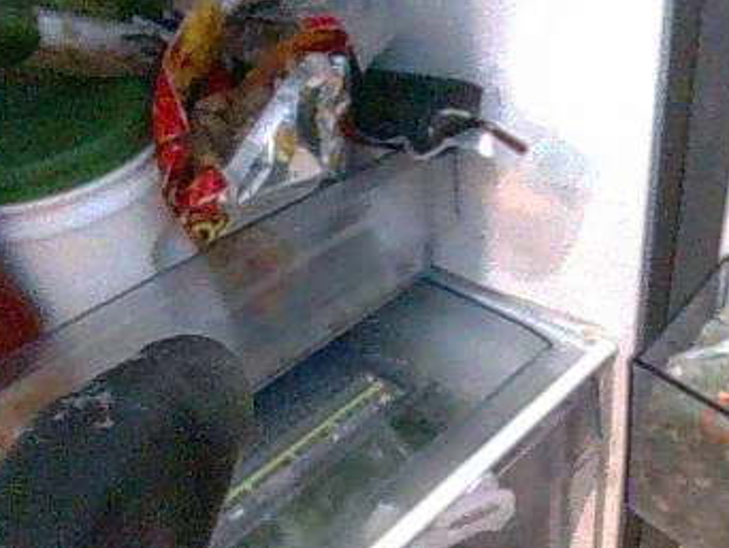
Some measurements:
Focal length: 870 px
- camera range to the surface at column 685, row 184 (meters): 0.410
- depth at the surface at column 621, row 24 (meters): 0.401
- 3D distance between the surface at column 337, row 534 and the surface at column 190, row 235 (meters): 0.162
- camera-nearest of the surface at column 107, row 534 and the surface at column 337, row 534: surface at column 107, row 534
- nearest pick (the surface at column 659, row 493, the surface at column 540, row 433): surface at column 659, row 493
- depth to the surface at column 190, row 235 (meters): 0.426
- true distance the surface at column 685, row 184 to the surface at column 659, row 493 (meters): 0.148
